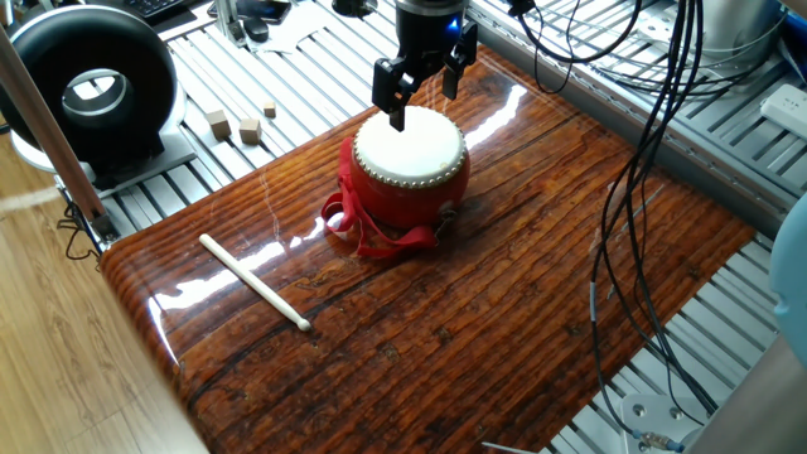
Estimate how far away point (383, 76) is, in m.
0.643
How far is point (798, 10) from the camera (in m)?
0.361
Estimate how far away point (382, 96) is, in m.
0.674
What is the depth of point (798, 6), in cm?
35.7
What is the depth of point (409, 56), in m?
0.643
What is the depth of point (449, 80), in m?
0.741
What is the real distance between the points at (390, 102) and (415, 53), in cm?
6.1
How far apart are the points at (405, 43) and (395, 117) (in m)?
0.096
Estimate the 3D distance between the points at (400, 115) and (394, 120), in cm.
1.0
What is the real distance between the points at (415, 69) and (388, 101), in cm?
4.7
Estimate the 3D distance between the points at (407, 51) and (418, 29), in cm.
3.2
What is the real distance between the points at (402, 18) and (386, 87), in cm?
7.5
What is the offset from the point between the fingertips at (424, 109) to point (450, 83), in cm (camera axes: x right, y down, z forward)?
3.4, -3.2, 0.0
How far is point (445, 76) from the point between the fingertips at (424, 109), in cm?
5.0
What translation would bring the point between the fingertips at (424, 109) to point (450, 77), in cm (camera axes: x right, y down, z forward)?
3.3, -3.8, -0.6
